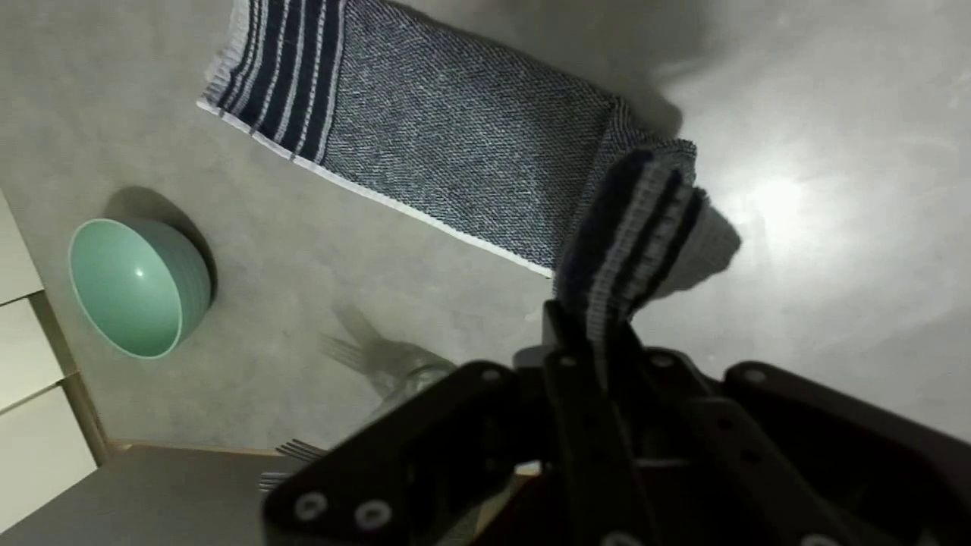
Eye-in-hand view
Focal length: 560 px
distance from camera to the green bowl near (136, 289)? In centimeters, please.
62.8 cm
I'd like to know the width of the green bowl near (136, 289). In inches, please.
6.2 in
